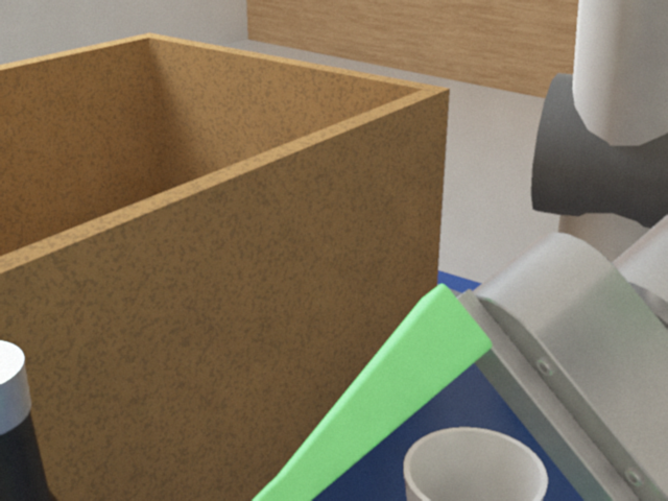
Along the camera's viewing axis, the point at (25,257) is thirty-six centimetres out.
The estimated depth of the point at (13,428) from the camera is twenty-seven centimetres.
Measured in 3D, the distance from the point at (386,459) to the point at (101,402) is twenty-four centimetres.
